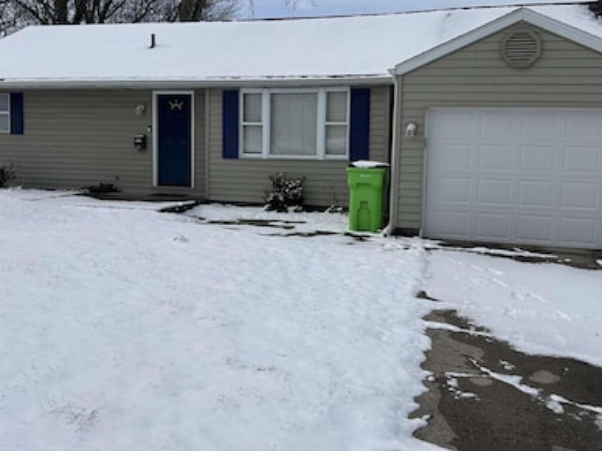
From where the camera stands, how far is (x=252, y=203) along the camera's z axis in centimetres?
1297

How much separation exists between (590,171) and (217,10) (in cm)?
3005

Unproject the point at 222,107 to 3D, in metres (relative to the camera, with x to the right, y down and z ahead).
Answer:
(-1.48, -2.22, 12.86)

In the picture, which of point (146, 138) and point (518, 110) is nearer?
point (518, 110)

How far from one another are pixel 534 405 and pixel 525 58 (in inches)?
240

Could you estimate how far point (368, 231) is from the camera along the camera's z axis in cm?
1016

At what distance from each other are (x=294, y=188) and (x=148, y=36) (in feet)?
20.2

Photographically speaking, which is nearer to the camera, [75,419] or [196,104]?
[75,419]

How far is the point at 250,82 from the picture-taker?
12.3 metres

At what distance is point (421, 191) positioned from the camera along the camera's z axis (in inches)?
388

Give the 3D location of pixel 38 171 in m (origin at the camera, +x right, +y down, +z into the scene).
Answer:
(-5.60, -1.16, 14.51)

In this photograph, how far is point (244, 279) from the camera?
22.2 ft

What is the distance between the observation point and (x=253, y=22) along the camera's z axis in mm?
15958

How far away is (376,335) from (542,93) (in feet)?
17.4

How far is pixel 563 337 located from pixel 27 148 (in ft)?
39.9

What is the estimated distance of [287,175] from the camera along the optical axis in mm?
12666

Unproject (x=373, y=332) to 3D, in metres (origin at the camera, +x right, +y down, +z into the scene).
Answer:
(0.55, 0.82, 5.36)

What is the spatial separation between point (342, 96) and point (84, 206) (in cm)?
493

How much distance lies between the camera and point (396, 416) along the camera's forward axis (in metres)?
3.89

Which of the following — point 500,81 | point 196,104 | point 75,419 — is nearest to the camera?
point 75,419

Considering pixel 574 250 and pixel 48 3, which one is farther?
pixel 48 3

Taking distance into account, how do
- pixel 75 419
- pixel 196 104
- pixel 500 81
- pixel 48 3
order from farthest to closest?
pixel 48 3 > pixel 196 104 > pixel 500 81 > pixel 75 419

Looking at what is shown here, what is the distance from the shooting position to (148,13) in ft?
112
